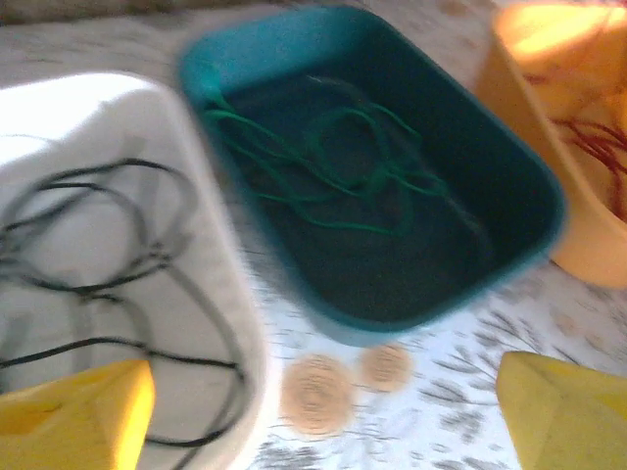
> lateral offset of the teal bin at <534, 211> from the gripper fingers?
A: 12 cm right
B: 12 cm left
A
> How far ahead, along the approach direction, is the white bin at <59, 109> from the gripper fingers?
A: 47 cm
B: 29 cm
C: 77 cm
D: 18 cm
D
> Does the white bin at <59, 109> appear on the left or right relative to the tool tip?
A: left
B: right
A
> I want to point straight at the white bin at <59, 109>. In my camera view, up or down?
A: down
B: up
B
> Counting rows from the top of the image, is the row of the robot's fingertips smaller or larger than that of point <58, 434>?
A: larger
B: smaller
B
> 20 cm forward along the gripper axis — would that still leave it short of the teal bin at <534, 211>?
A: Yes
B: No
B
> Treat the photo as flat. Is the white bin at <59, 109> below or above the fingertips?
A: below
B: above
B
